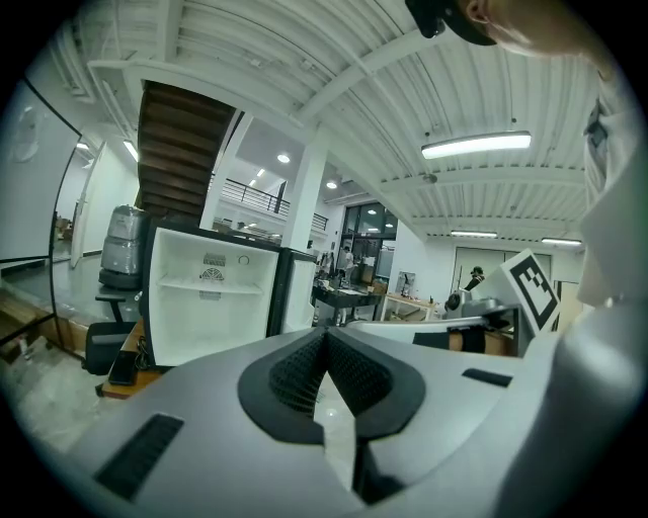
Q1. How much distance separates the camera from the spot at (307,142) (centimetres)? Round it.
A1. 162 cm.

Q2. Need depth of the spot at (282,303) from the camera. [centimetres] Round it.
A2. 49 cm.

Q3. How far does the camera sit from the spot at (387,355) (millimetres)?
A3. 66 mm.

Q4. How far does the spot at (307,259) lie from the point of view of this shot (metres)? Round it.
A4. 0.71 m.

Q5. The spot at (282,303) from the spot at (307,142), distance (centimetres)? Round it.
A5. 193 cm.

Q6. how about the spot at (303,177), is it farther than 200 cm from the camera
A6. No.

